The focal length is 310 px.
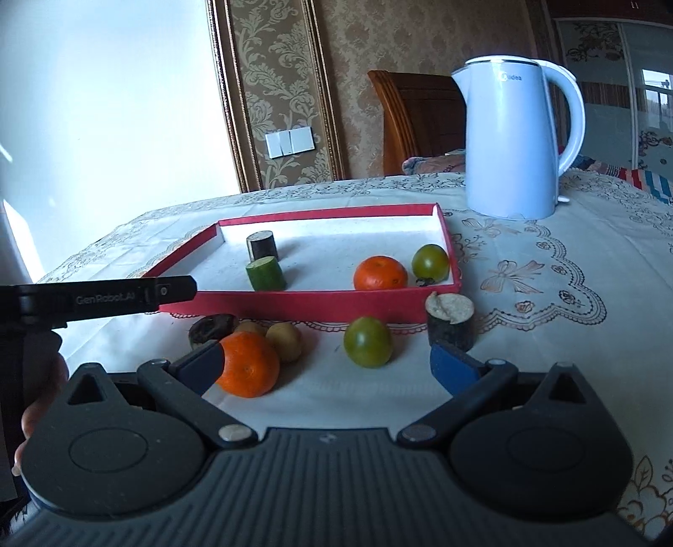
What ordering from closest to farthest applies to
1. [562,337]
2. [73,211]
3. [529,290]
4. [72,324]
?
[562,337] → [529,290] → [72,324] → [73,211]

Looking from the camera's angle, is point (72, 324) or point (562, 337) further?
point (72, 324)

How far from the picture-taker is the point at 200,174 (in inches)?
39.32

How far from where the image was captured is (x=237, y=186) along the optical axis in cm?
104.4

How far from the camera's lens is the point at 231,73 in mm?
871

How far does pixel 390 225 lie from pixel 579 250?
0.788 feet

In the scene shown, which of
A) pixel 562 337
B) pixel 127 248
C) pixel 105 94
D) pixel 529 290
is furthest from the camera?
pixel 105 94

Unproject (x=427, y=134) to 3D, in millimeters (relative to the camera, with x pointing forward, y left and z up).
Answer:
(1255, -442, 590)

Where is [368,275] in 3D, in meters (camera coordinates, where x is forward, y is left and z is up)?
(0.249, -0.032, -0.007)

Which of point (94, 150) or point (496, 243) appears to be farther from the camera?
point (94, 150)

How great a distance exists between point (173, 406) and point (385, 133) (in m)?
1.354

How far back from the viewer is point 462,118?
136.7 cm

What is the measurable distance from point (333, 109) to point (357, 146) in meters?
0.208

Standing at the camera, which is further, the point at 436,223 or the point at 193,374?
the point at 436,223

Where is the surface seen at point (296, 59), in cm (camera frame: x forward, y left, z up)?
(96.4, 11.5, 76.2)

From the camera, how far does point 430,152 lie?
4.177 feet

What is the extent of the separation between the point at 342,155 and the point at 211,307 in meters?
1.093

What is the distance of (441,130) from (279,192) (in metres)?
0.984

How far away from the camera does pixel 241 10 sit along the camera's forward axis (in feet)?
2.610

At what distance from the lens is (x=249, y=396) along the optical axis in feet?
0.595

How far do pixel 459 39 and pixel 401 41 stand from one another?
49.4 cm

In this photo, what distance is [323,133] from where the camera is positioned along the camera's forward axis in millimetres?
1115

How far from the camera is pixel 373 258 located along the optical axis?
261mm
